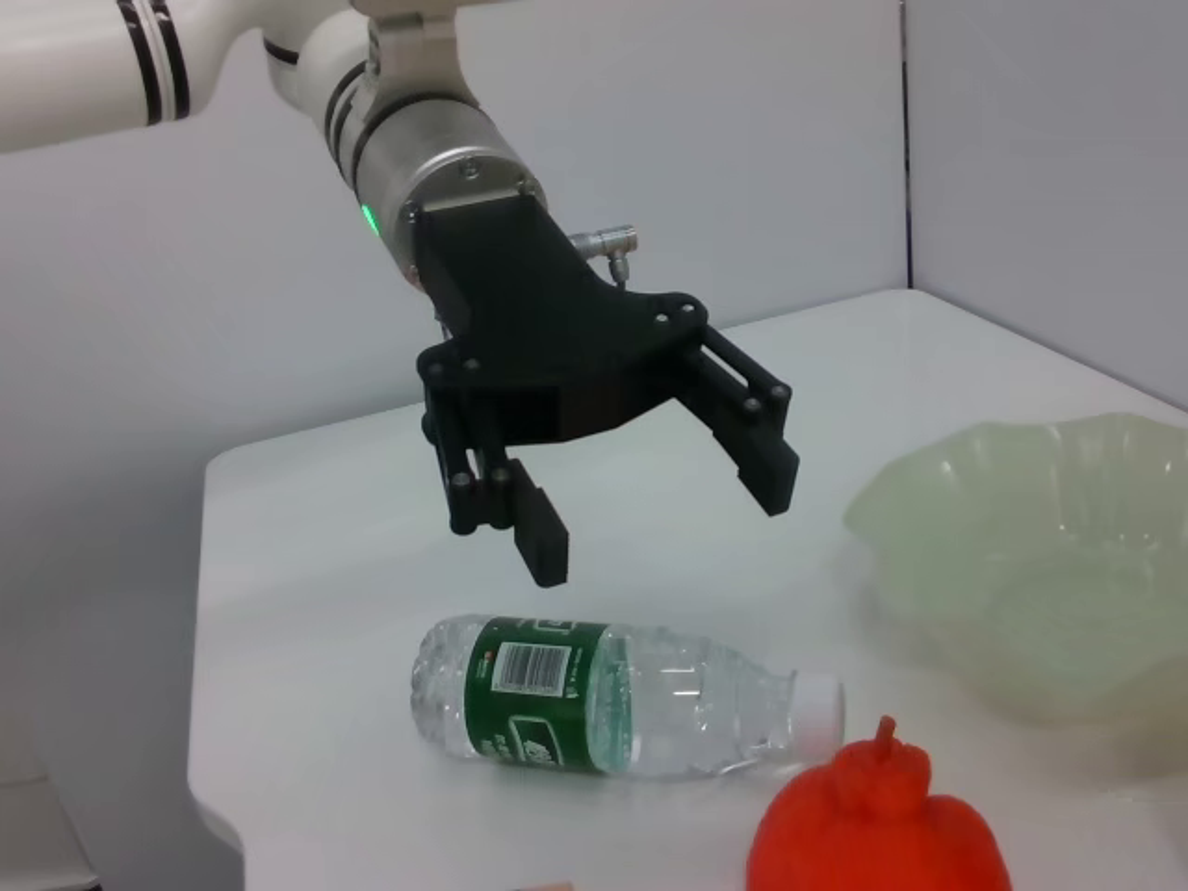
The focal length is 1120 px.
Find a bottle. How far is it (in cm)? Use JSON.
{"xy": [658, 704], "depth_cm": 45.2}
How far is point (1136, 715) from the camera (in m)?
0.463
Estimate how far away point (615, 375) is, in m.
0.336
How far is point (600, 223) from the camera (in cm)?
88.6
